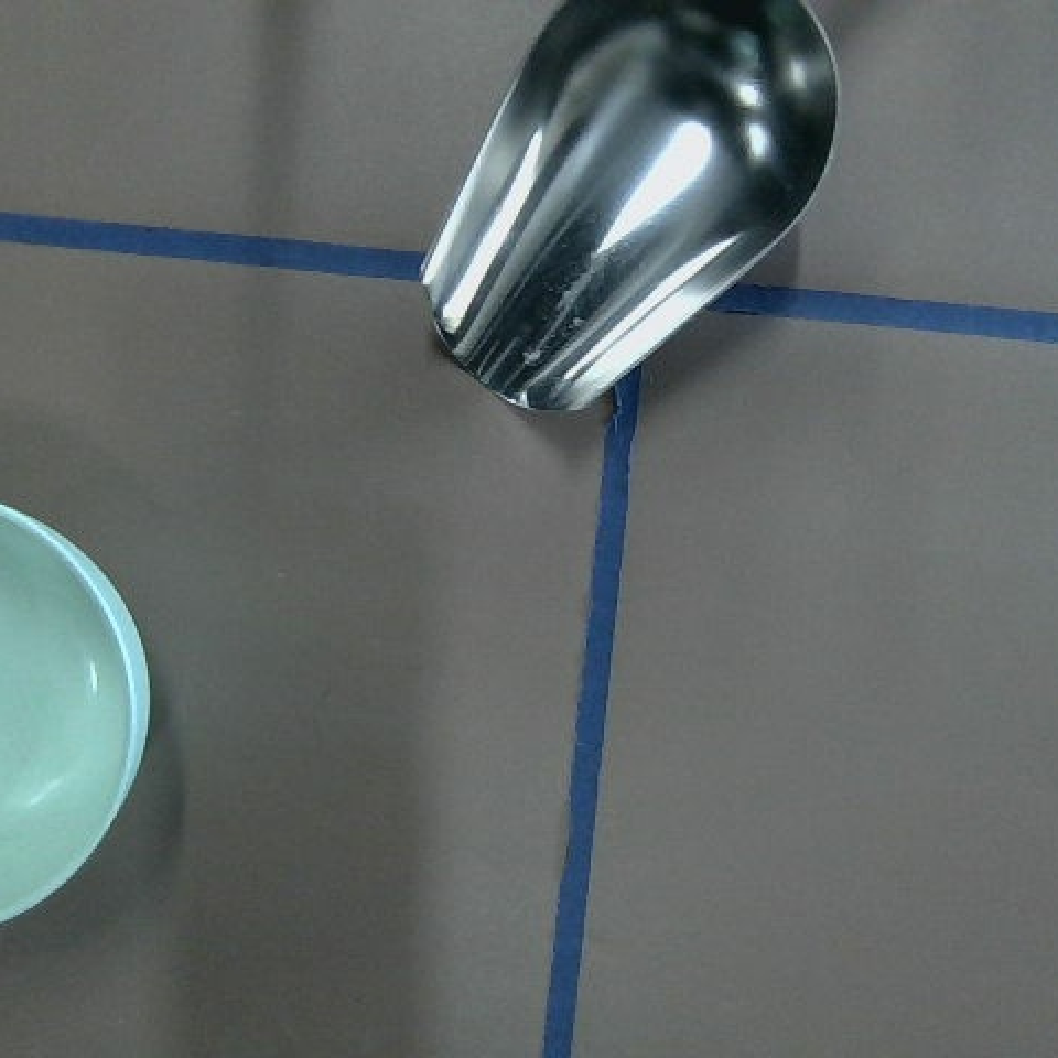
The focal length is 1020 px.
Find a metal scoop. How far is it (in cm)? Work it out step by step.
Location: (635, 188)
Edges: (497, 114), (762, 259)
Apparent size = √((762 - 497)² + (259 - 114)²) = 302 px
Real size ≈ 9.4 cm
Depth = focal length · real size / apparent size = 1020 · 9.4 / 302 = 31.7 cm
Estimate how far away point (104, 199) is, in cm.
35.2
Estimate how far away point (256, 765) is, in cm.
36.0
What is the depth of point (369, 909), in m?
0.360
